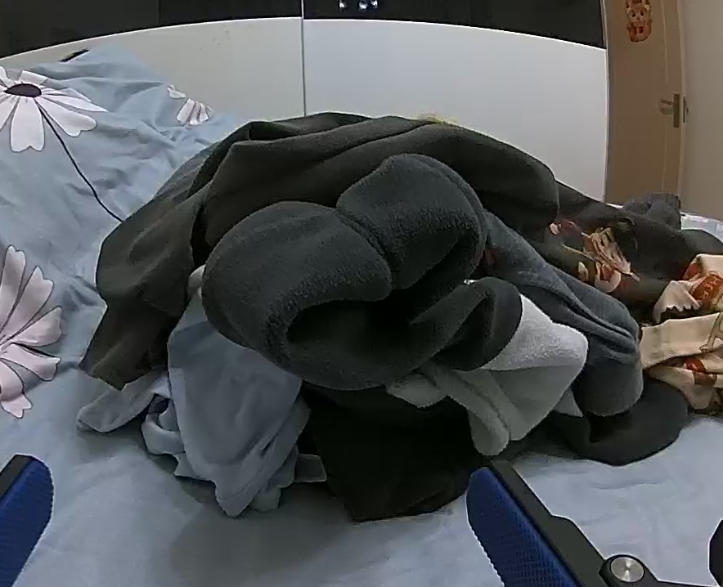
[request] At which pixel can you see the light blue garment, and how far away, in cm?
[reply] [238, 432], 24 centimeters
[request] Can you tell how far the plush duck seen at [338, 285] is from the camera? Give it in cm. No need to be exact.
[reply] Not visible
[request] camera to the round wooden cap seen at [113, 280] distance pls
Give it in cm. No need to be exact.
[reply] Not in this picture
